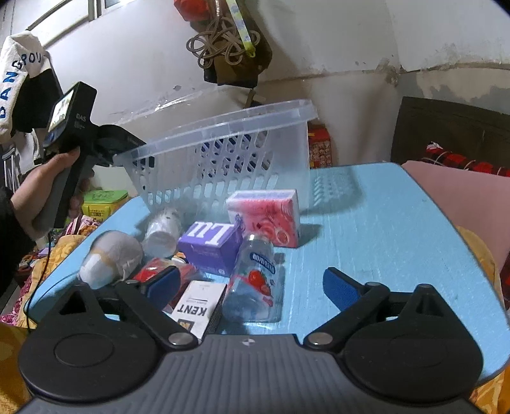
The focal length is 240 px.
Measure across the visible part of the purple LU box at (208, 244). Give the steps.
Actual size: about 4.7 cm
Edges: (202, 270), (215, 222)
Size in the image = sqrt((215 - 202)^2 + (270 - 222)^2) = 50 px
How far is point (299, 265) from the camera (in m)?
0.205
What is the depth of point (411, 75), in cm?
84.8
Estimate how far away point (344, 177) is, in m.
0.344
